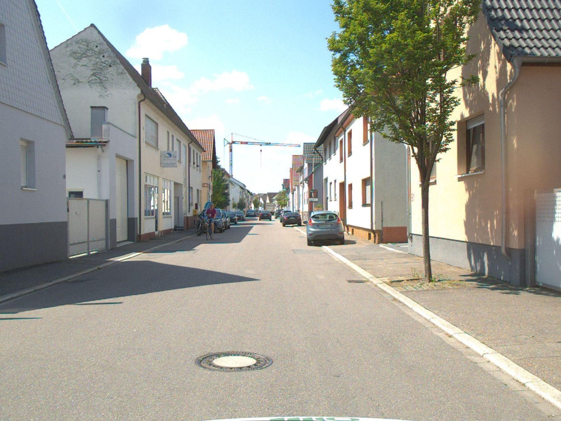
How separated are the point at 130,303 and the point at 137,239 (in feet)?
60.1

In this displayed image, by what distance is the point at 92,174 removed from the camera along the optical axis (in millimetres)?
22481

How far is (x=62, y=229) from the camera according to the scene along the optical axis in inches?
693

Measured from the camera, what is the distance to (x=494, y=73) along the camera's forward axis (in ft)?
38.7

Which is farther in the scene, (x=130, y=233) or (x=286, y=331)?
(x=130, y=233)

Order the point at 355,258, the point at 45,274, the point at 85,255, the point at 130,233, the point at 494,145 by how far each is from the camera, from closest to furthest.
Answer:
the point at 494,145
the point at 45,274
the point at 355,258
the point at 85,255
the point at 130,233

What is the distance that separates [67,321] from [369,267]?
9.01 metres

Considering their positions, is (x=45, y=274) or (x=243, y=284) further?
(x=45, y=274)

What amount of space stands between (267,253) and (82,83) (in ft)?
44.6

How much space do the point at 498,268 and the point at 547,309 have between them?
142 inches

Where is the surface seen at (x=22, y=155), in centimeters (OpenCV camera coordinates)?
(-699, -142, 1540)

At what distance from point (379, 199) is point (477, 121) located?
10912 millimetres

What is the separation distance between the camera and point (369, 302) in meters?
9.45

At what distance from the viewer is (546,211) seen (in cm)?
1026

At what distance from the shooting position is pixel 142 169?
28.6 meters

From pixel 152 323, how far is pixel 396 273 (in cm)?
724

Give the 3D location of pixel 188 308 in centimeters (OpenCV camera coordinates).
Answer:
(-145, 147, 891)

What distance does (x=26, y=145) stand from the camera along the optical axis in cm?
1565

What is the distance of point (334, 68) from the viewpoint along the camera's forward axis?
11.2m

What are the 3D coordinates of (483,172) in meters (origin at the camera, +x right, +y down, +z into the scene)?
(4.46, -0.79, 12.42)

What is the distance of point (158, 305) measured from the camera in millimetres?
9220

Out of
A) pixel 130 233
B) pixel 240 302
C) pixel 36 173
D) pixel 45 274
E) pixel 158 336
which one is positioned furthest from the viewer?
pixel 130 233
